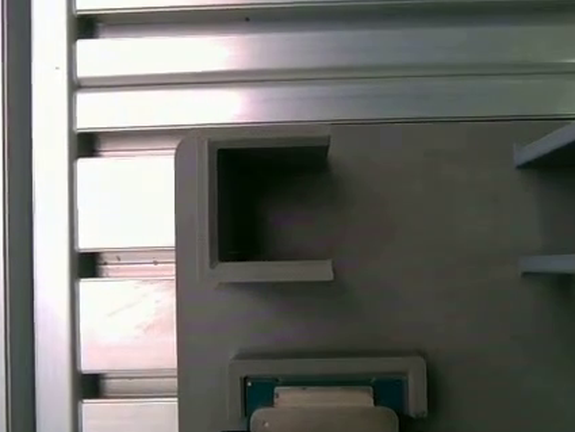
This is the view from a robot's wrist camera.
- Which is more close to camera, point x=34, y=243 or point x=567, y=260? Answer in a sentence.
- Point x=567, y=260 is the nearer one.
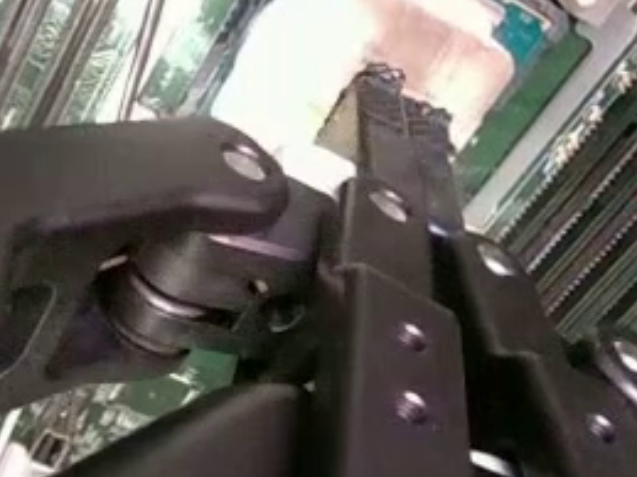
- Which is more close to camera, the cpu seen at x=345, y=23 or point x=384, y=406? Answer in a sentence.
- Point x=384, y=406 is the nearer one.
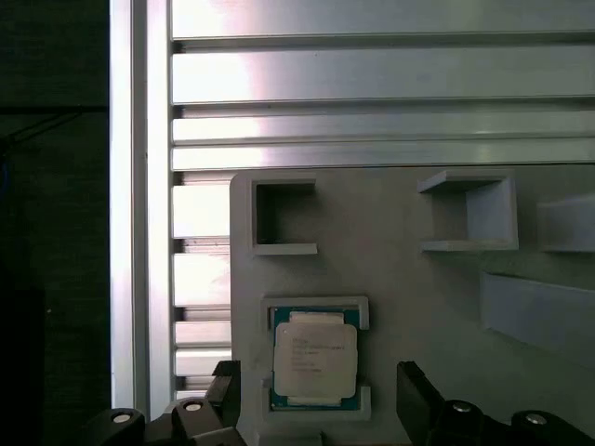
- Which is more close to camera, the grey fixture seen at x=409, y=289 or point x=468, y=432? Answer in a sentence.
- Point x=468, y=432 is the nearer one.
